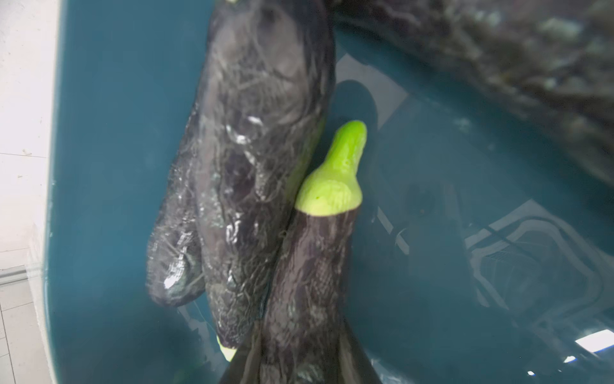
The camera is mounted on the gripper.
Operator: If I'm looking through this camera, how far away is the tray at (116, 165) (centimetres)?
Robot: About 9.9 cm.
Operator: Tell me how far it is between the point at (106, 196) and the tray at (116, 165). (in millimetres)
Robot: About 16 mm.
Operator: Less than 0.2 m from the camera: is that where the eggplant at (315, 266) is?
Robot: Yes.
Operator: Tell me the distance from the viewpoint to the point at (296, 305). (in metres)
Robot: About 0.067 m.
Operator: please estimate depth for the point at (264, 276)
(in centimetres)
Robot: About 7.6 cm.
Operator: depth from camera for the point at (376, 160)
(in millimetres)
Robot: About 90 mm.
